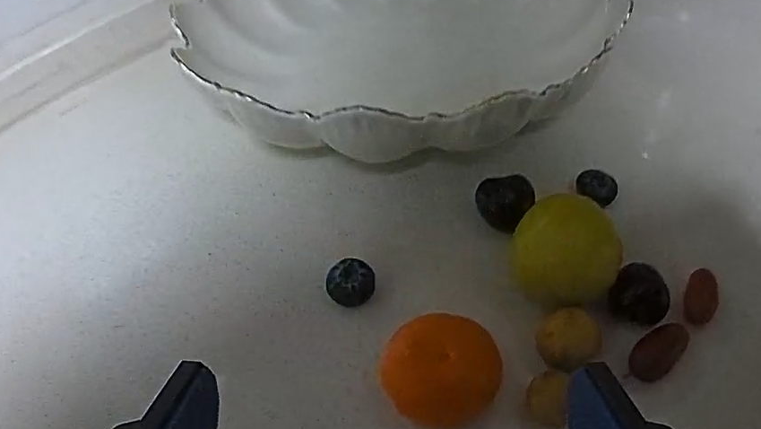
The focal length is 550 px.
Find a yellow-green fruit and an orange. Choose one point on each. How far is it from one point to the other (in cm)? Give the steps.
Yellow-green fruit: at (565, 242), depth ≈ 21.3 cm
Orange: at (440, 368), depth ≈ 19.3 cm
Offset across the image ≈ 6.8 cm
Depth offset = 21.3 - 19.3 = 2.0 cm
Straight-line distance = sqrt(offset across the image^2 + depth offset^2) = sqrt(6.8^2 + 2.0^2) = 7.1 cm
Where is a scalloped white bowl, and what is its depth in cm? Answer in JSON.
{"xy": [376, 40], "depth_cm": 38.1}
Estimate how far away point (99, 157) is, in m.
0.34
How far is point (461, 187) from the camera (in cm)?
29.3
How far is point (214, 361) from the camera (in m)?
0.24
